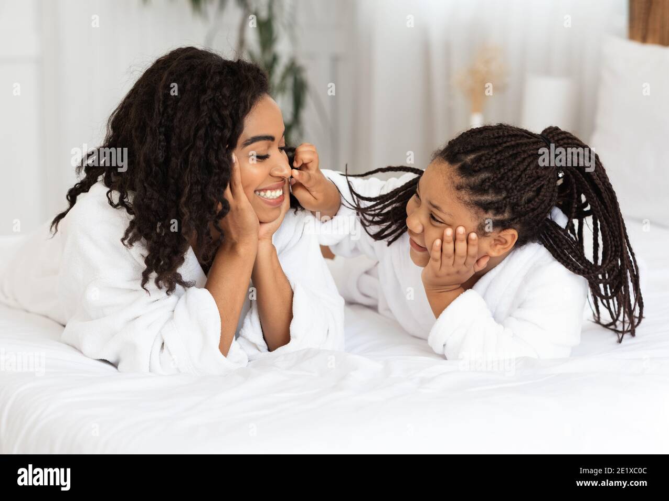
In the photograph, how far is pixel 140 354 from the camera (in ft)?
3.96

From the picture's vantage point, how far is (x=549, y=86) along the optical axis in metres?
2.53

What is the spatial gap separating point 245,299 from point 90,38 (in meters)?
2.10

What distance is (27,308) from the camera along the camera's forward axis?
1616mm

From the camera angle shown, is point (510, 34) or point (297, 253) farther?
point (510, 34)

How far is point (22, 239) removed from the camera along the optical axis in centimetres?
196

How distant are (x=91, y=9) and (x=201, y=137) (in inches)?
82.9

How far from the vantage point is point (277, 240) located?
1.54 m

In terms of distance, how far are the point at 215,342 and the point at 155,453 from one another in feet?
1.16

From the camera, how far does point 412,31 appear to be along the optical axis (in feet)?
10.6

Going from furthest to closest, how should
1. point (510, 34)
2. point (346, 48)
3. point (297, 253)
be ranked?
point (346, 48) > point (510, 34) > point (297, 253)

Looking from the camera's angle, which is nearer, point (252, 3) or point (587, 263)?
point (587, 263)

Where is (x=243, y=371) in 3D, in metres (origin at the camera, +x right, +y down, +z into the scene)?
(-0.14, 0.19, 1.18)

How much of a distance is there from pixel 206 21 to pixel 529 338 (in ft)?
8.15

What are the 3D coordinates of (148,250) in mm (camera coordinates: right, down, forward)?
(-315, 0, 1270)

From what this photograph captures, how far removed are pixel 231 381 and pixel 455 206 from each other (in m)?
0.49

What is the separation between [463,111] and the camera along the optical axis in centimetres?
306

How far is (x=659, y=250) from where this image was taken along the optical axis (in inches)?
74.1

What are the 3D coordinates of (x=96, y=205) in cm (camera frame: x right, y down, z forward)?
(-41, -8, 129)

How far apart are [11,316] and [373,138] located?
2093mm

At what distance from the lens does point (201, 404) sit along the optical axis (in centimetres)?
100
